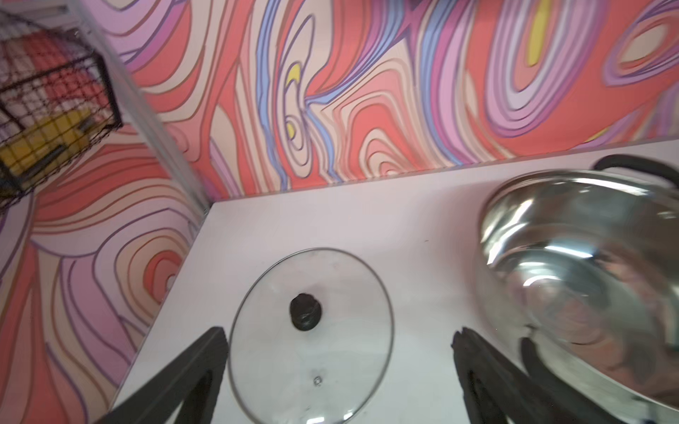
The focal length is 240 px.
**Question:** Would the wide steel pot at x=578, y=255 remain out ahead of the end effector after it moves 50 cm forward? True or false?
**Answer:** False.

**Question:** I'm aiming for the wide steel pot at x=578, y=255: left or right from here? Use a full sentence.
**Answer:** In this image, the wide steel pot at x=578, y=255 sits on the gripper's right.

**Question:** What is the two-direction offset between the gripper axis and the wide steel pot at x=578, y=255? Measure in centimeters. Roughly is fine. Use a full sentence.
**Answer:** Aligning the claw with the wide steel pot at x=578, y=255 in the tool frame takes 34 cm to the right and 12 cm down.

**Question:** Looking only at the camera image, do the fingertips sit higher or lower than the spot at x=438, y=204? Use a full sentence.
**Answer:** In the camera image, the fingertips appear lower than the spot at x=438, y=204.

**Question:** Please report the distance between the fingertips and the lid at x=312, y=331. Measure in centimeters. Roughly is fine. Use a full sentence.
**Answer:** The distance from the fingertips to the lid at x=312, y=331 is 28 cm.

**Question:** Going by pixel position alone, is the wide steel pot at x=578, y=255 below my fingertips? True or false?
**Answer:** False.

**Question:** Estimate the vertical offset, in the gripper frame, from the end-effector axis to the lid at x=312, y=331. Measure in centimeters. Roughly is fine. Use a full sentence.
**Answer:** The up/down offset of the lid at x=312, y=331 from the tool axis, in the gripper's frame, is 22 cm down.

